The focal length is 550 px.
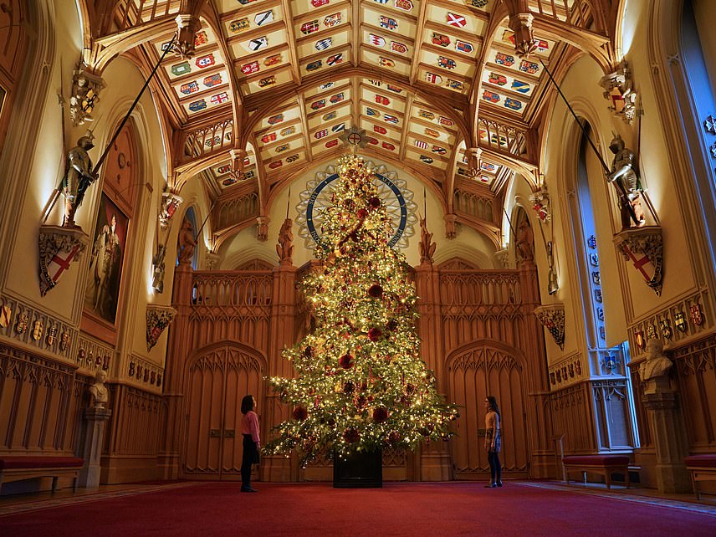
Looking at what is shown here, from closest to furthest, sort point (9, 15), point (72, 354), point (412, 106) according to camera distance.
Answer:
1. point (9, 15)
2. point (72, 354)
3. point (412, 106)

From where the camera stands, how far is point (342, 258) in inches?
408

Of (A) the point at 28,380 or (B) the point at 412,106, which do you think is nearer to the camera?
(A) the point at 28,380

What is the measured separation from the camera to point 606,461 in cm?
843

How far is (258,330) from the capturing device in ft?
48.8

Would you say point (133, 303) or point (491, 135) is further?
point (491, 135)

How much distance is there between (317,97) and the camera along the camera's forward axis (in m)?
16.9

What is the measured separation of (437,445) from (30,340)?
30.9 ft

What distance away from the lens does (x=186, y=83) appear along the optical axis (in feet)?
45.1

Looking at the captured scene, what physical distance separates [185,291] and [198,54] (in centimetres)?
609

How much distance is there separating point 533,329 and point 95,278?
1046cm

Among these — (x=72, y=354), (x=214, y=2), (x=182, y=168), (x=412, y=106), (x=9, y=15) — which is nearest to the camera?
(x=9, y=15)

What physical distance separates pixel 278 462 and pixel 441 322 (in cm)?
549

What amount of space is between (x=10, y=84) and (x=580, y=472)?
11911 mm

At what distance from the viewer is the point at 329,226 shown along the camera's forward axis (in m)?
10.7

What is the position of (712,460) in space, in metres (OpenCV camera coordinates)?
(3.80, 2.06, 5.89)

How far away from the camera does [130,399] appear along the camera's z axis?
12.1 meters

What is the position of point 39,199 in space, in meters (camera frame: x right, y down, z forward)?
(-4.75, -1.03, 8.27)

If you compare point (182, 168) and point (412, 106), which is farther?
point (412, 106)

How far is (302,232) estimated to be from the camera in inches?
750

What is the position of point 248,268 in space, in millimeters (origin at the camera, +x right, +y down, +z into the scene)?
(-3837, 13, 19273)

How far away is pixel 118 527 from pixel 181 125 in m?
12.4

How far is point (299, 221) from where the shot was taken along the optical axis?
1914 cm
